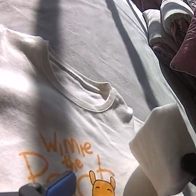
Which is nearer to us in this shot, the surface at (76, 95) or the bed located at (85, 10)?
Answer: the surface at (76, 95)
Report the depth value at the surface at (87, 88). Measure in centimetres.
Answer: 34.6 centimetres
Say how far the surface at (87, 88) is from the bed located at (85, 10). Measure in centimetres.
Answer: 31.0 centimetres
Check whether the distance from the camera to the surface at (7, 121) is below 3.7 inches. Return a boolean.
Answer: false
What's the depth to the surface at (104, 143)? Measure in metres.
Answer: 0.290 metres
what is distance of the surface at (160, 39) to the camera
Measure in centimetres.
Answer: 95.0 centimetres
